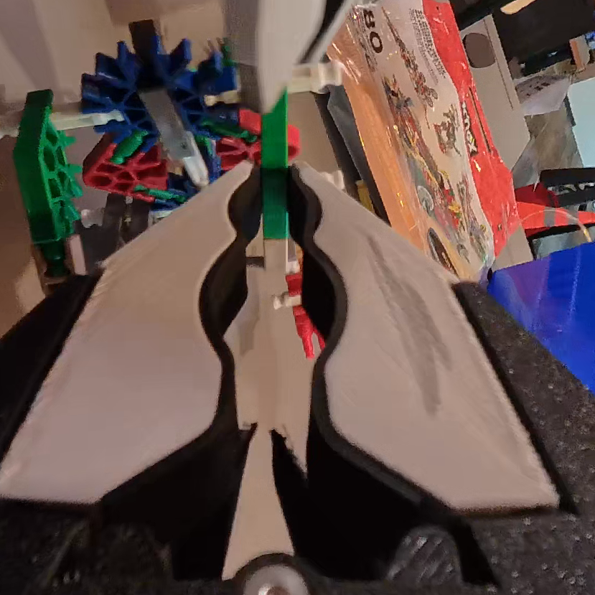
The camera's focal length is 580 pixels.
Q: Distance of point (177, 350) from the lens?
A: Approximately 83 millimeters
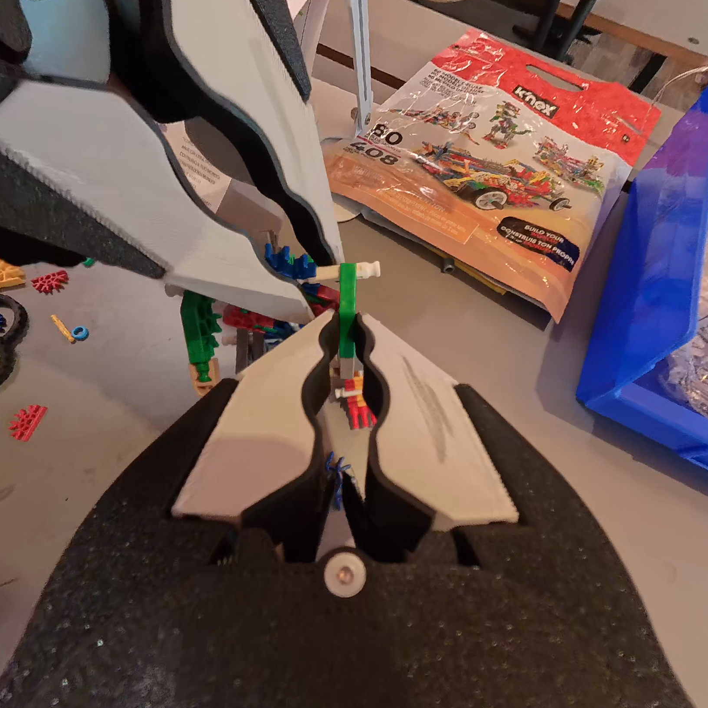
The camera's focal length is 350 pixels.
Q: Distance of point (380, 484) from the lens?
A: Approximately 71 millimeters
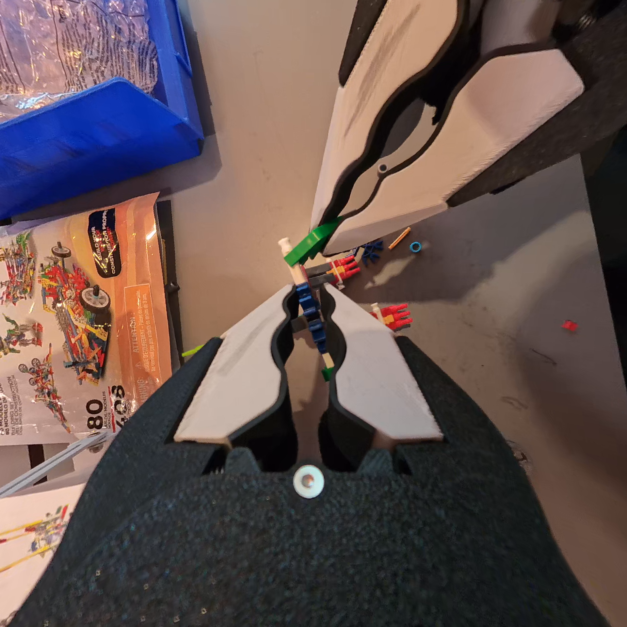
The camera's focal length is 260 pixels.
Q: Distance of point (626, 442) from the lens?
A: Approximately 218 millimeters
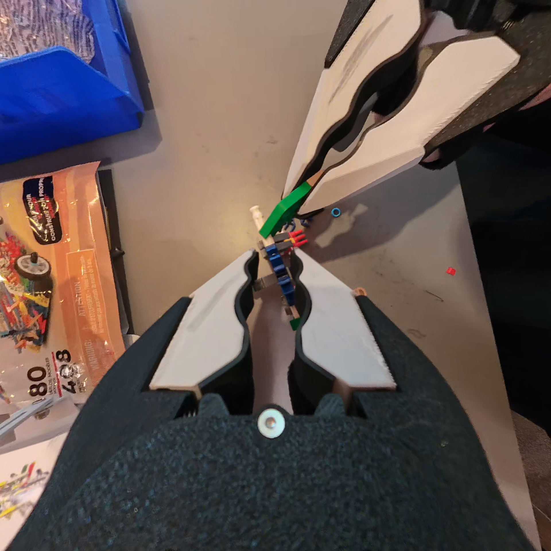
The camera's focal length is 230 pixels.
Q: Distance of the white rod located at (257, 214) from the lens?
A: Approximately 139 millimeters
